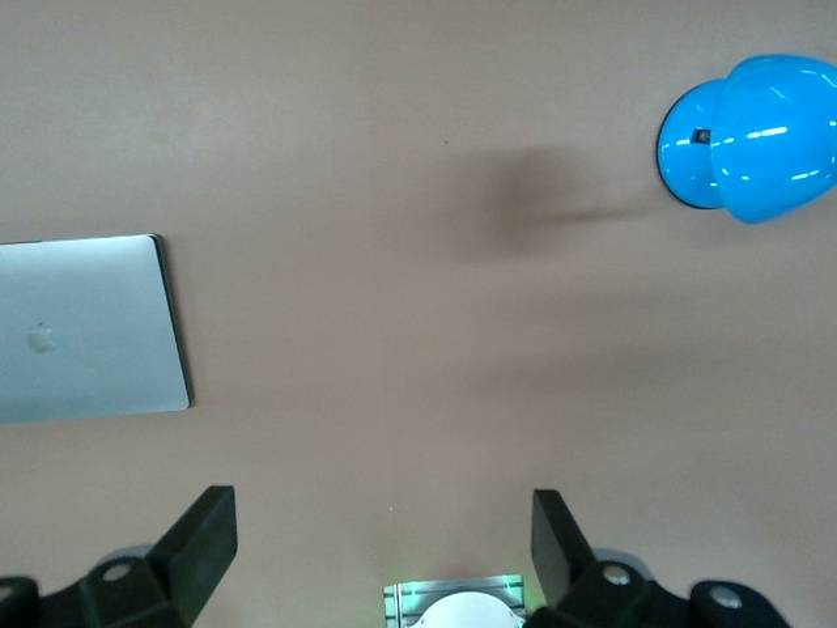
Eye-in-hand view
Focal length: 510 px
### For alignment with the blue lamp, how should the TCP move across and up or down in its own frame (centimetres)?
24.0 centimeters to the right, 16.4 centimeters up

### After going 40 centimeters forward, am I still short of the blue lamp?
no

